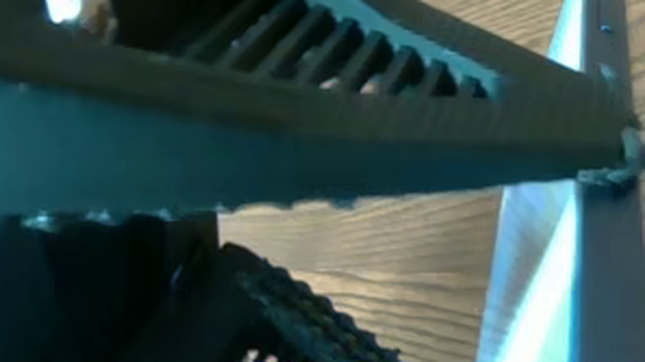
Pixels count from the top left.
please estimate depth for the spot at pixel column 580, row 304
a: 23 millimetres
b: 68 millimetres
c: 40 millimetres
b
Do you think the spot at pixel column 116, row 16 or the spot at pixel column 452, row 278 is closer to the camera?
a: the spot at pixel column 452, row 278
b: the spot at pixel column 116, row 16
b
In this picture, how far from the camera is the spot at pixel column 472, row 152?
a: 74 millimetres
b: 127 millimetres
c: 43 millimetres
a
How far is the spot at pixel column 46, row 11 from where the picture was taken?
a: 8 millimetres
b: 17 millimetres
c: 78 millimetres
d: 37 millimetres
c
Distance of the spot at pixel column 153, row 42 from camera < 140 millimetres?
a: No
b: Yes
b
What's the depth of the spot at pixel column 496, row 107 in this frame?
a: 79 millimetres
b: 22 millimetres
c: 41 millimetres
a
